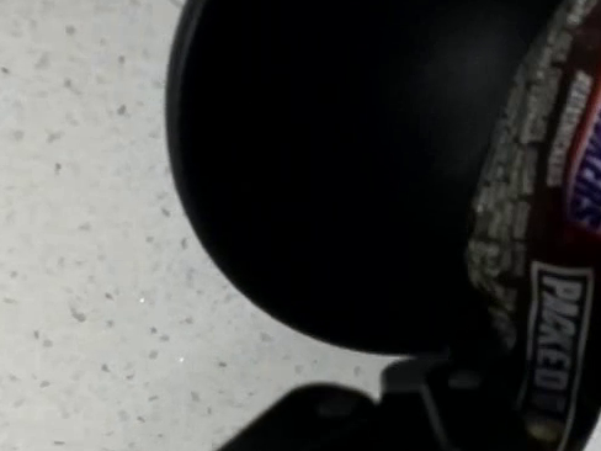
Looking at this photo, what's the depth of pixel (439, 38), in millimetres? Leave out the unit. 201
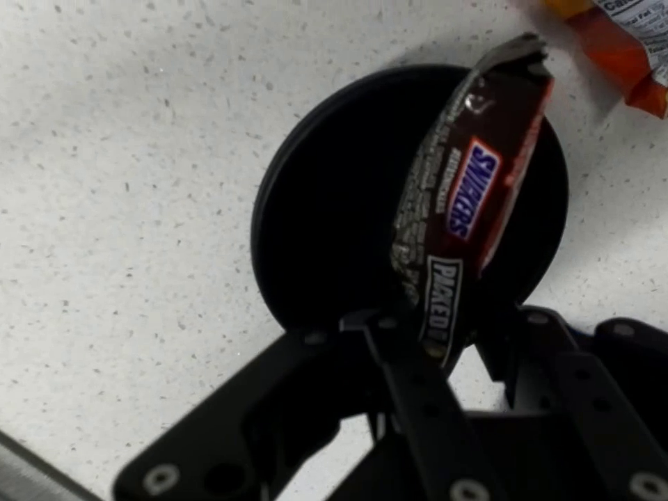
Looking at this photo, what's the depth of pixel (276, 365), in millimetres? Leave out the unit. 111
